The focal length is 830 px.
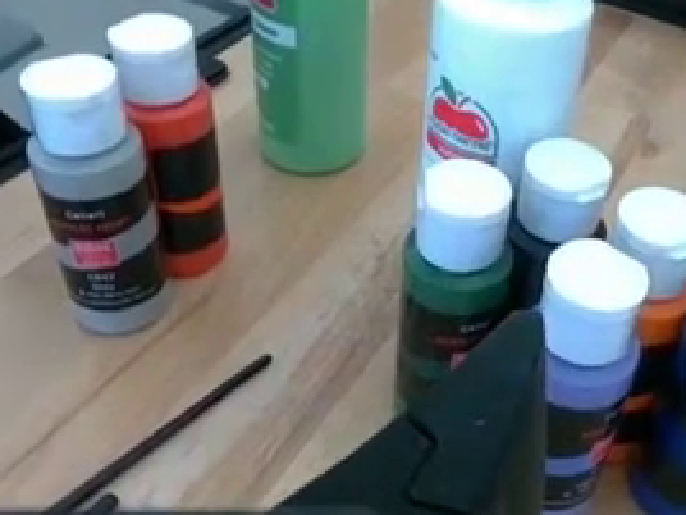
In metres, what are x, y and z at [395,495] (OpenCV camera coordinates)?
(0.004, 0.017, 0.062)

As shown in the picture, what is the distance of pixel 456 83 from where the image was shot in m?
0.249

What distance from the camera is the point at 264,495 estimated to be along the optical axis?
0.277m

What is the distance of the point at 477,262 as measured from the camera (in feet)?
0.775

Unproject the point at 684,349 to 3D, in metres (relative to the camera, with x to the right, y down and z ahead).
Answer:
(0.097, 0.027, 0.226)

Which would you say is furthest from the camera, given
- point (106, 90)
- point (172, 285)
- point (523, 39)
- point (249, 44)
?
point (249, 44)

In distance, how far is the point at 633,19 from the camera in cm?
52.3

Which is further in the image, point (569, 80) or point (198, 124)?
point (198, 124)

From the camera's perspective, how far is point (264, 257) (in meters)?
0.356

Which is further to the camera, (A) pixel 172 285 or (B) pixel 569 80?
(A) pixel 172 285

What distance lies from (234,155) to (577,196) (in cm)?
21.2

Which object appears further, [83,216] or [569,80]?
[83,216]

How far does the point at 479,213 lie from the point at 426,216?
0.62 inches

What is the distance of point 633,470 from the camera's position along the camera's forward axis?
0.267 meters

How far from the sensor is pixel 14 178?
1.293ft

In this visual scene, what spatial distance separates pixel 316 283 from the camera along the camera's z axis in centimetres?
34.6

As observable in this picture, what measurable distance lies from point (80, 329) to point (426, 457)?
28.0 cm

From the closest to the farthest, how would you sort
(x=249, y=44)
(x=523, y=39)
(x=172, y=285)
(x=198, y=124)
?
(x=523, y=39)
(x=198, y=124)
(x=172, y=285)
(x=249, y=44)

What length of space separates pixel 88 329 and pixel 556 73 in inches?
7.61

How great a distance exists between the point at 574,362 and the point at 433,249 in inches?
2.03

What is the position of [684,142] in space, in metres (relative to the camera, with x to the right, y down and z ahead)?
(0.182, -0.061, 0.418)

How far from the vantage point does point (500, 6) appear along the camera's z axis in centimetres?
23.3

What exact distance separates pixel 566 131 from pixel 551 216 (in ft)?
0.130
